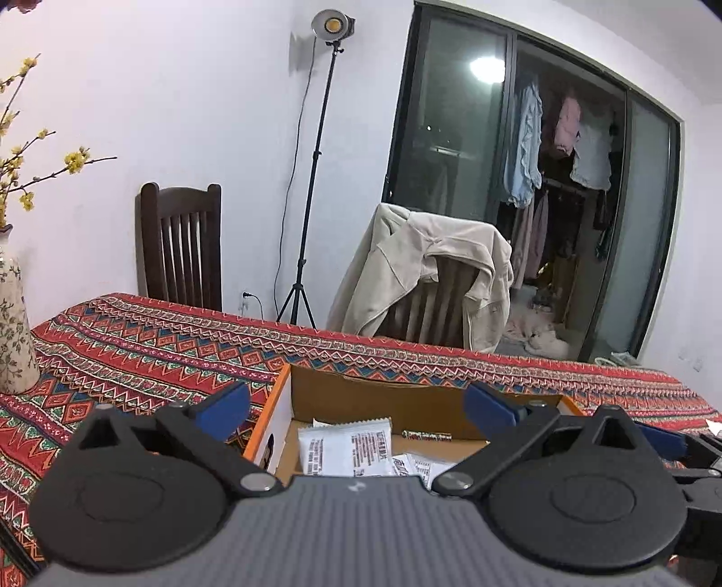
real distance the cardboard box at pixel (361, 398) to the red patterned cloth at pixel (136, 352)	32.5 centimetres
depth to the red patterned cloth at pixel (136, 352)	40.0 centimetres
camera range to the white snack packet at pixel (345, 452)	19.4 centimetres
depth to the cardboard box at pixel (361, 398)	33.8 centimetres
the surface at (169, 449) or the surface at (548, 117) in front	the surface at (169, 449)
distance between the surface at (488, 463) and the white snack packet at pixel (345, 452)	14.6 centimetres
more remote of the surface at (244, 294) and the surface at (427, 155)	the surface at (427, 155)
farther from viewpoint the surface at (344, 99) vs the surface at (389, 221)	the surface at (344, 99)
